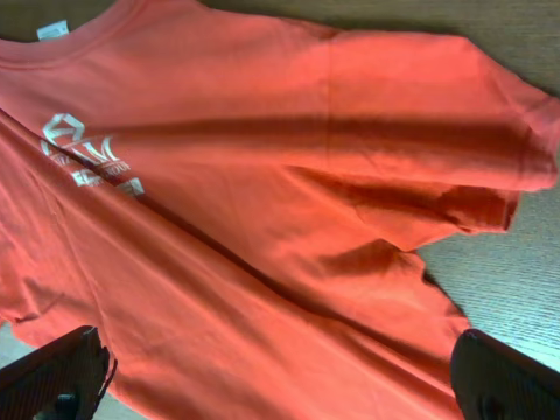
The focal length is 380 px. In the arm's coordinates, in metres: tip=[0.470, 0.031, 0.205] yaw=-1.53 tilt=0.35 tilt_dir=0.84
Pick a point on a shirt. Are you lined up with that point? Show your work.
Shirt: pixel (194, 167)
Where the gripper would land: (347, 205)
Gap right in the picture ~ -0.130 m
Gap up in the picture ~ 0.025 m
Picture right, in the arm's axes = (cos(yaw), sin(yaw)) = (cos(-1.53), sin(-1.53)) = (0.041, -0.999)
Picture up, in the arm's axes = (-sin(yaw), cos(yaw)) = (0.999, 0.041)
Move = gap right * picture right + gap up * picture up = -0.130 * (0.041, -0.999) + 0.025 * (0.999, 0.041) = (0.020, 0.131) m
Target = tip + move = (0.470, 0.031) + (0.020, 0.131) = (0.490, 0.162) m
Distance to move = sqrt(0.020**2 + 0.131**2) = 0.133 m
Lined up (within 0.02 m)? 0.133 >= 0.02, so no
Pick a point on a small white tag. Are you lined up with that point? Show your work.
Small white tag: pixel (56, 29)
Where the gripper would land: (347, 205)
Gap right in the picture ~ -0.259 m
Gap up in the picture ~ 0.144 m
Picture right, in the arm's axes = (cos(yaw), sin(yaw)) = (cos(-1.53), sin(-1.53)) = (0.041, -0.999)
Picture up, in the arm's axes = (-sin(yaw), cos(yaw)) = (0.999, 0.041)
Move = gap right * picture right + gap up * picture up = -0.259 * (0.041, -0.999) + 0.144 * (0.999, 0.041) = (0.133, 0.265) m
Target = tip + move = (0.470, 0.031) + (0.133, 0.265) = (0.603, 0.296) m
Distance to move = sqrt(0.133**2 + 0.265**2) = 0.297 m
Lined up (within 0.02 m)? 0.297 >= 0.02, so no
